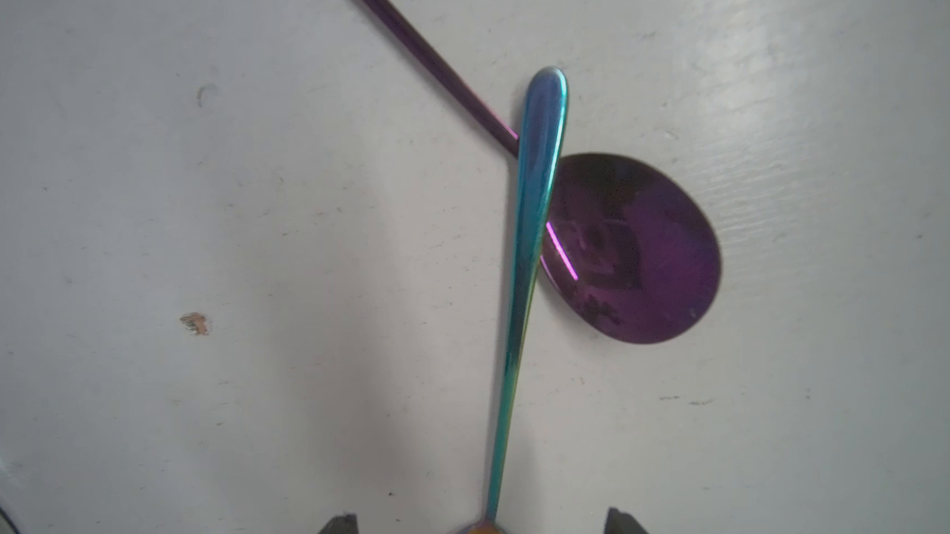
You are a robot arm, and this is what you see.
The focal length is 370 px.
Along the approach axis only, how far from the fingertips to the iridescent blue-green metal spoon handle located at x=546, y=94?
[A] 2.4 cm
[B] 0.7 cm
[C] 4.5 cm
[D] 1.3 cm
C

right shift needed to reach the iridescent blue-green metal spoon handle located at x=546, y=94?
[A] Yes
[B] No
A

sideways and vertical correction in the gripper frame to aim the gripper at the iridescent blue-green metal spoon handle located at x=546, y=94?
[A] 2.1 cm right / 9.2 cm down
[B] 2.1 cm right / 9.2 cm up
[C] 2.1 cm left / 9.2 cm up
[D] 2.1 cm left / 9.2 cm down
B

